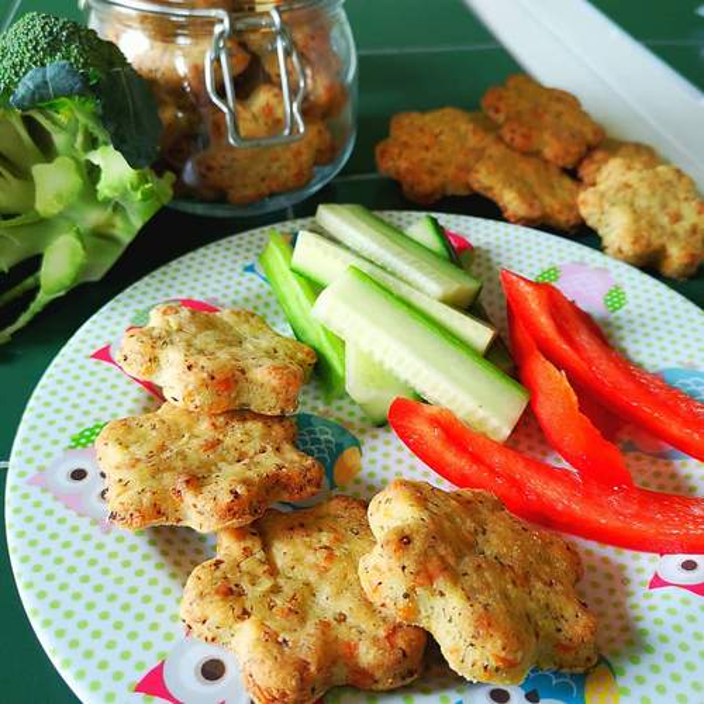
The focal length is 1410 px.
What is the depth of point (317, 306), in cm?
40.3
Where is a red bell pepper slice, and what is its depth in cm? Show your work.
Position in the image: (565, 414)
Opposite edges: (508, 310), (613, 486)
Apparent size = sqrt((613 - 508)^2 + (486 - 310)^2) = 205 px
Physical size ≈ 5.5 cm
Depth = focal length * physical size / apparent size = 1410 * 5.5 / 205 = 37.8 cm
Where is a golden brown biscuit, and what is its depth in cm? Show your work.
Position in the image: (478, 582)
Opposite edges: (371, 511), (593, 661)
Apparent size = sqrt((593 - 371)^2 + (661 - 511)^2) = 268 px
Physical size ≈ 6.1 cm
Depth = focal length * physical size / apparent size = 1410 * 6.1 / 268 = 32.1 cm
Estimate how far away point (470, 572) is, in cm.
32.3
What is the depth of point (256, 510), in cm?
34.2
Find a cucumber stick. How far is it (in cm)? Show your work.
Position in the image: (420, 352)
Opposite edges: (327, 287), (516, 420)
Apparent size = sqrt((516 - 327)^2 + (420 - 287)^2) = 231 px
Physical size ≈ 6.4 cm
Depth = focal length * physical size / apparent size = 1410 * 6.4 / 231 = 39.1 cm
